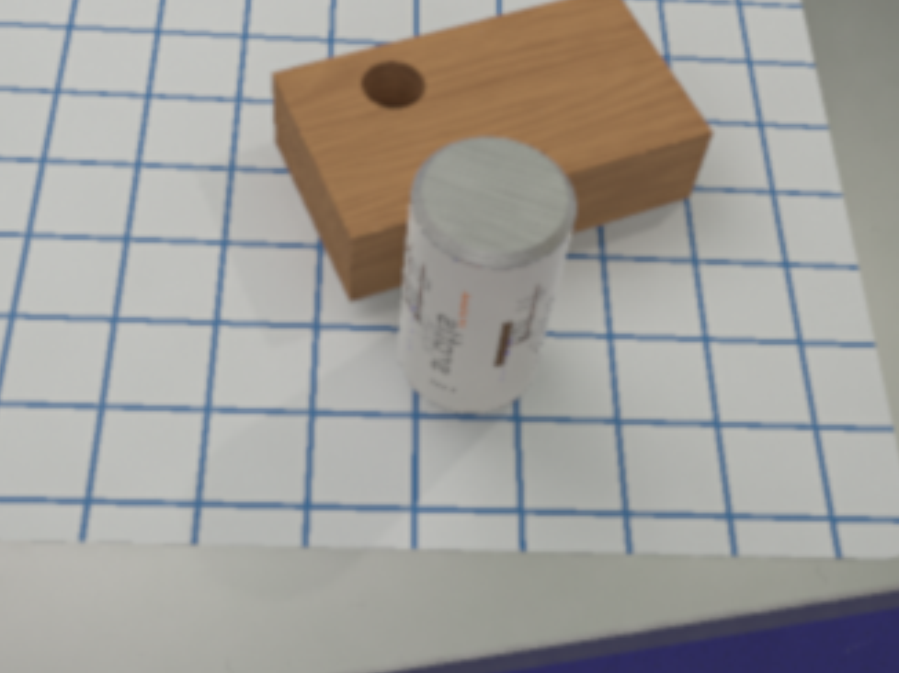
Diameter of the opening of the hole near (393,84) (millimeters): 31
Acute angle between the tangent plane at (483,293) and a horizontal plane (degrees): 90
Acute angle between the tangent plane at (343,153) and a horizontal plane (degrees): 0
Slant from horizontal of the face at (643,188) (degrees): 90
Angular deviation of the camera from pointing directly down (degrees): 33
